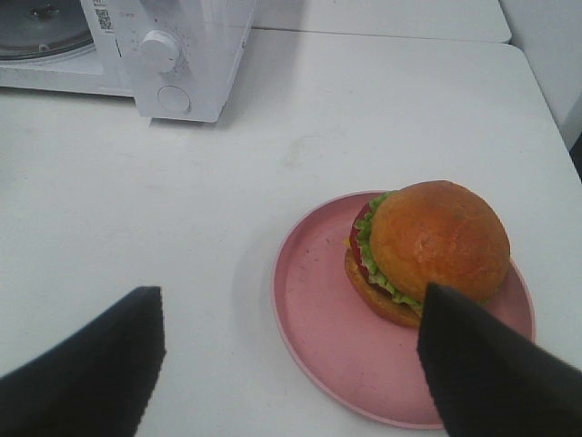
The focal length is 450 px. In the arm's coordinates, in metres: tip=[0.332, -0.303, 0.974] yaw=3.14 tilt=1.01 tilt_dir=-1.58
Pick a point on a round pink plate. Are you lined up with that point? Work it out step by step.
Round pink plate: at (313, 309)
Where the gripper would land if it went straight down: below the picture
Gap right in the picture ≈ 0.029 m
Gap up in the picture ≈ 0.106 m
Picture right, in the arm's axes = (cos(yaw), sin(yaw)) = (cos(3.14), sin(3.14)) = (-1.000, 0.002)
Picture up, in the arm's axes = (-sin(yaw), cos(yaw)) = (-0.002, -1.000)
Move = gap right * picture right + gap up * picture up = 0.029 * (-1.000, 0.002) + 0.106 * (-0.002, -1.000) = (-0.029, -0.106) m
New position = tip + move = (0.332, -0.303) + (-0.029, -0.106) = (0.303, -0.409) m
Length of the move = sqrt((-0.029)^2 + (-0.106)^2) = 0.110 m
Lined up (within 0.02 m)? 0.110 >= 0.02, so no
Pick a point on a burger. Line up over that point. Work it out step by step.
Burger: at (428, 246)
Where the gripper would land if it went straight down: below the picture
Gap right in the picture ≈ 0.104 m
Gap up in the picture ≈ 0.115 m
Picture right, in the arm's axes = (cos(yaw), sin(yaw)) = (cos(3.14), sin(3.14)) = (-1.000, 0.002)
Picture up, in the arm's axes = (-sin(yaw), cos(yaw)) = (-0.002, -1.000)
Move = gap right * picture right + gap up * picture up = 0.104 * (-1.000, 0.002) + 0.115 * (-0.002, -1.000) = (-0.104, -0.115) m
New position = tip + move = (0.332, -0.303) + (-0.104, -0.115) = (0.228, -0.418) m
Length of the move = sqrt((-0.104)^2 + (-0.115)^2) = 0.155 m
Lined up before the move (within 0.02 m)? 0.155 >= 0.02, so no
